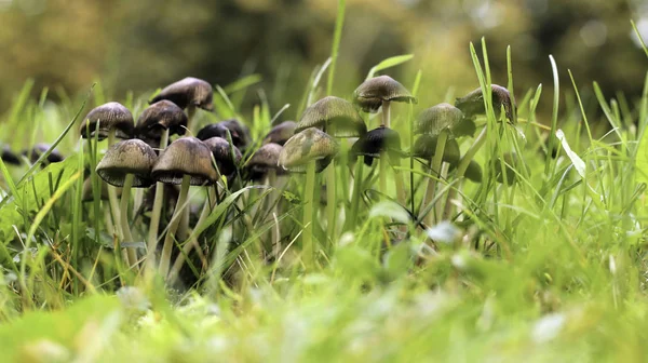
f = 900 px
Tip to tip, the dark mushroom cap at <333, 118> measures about 2.5 cm.
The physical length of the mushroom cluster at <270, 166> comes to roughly 21.2 cm.
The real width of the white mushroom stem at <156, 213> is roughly 0.4 cm.
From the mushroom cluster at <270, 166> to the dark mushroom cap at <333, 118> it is 4.6 cm.
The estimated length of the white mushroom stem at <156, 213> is 5.8 cm.
